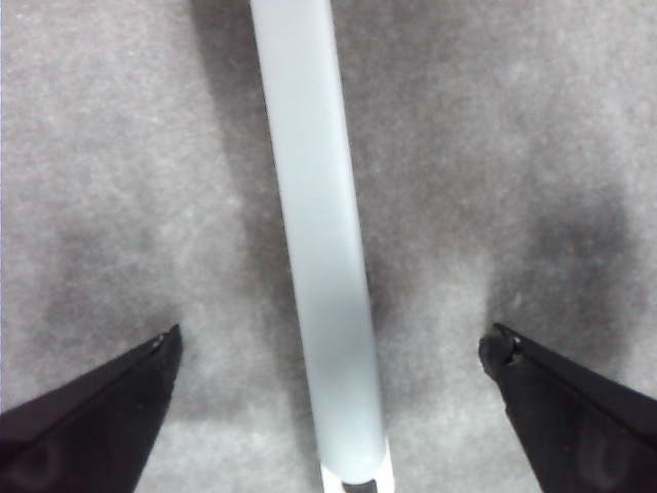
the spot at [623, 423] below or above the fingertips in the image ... below
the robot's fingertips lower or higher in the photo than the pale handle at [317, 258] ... lower
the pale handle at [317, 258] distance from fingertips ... 2.7 cm
